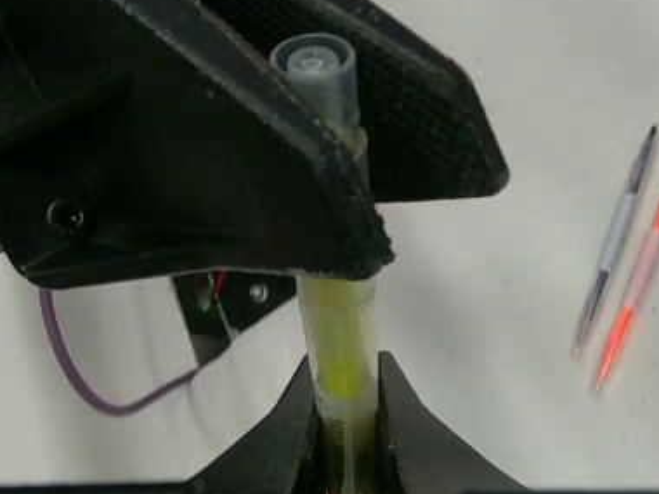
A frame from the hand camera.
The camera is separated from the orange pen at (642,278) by 37.5 centimeters.
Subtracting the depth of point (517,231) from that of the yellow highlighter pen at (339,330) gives -32.9 centimeters.
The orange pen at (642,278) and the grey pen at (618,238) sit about 2.7 centimeters from each other.
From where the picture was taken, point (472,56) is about 47.7 centimeters away.
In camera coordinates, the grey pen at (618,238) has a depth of 38.7 centimeters.
